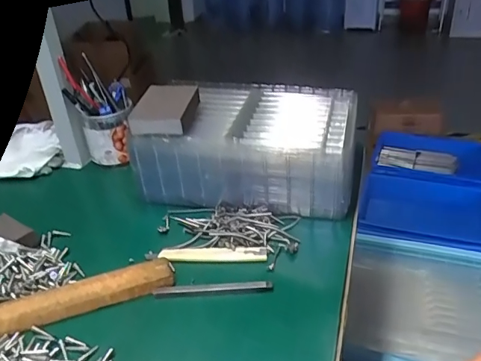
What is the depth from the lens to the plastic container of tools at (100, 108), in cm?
68.9
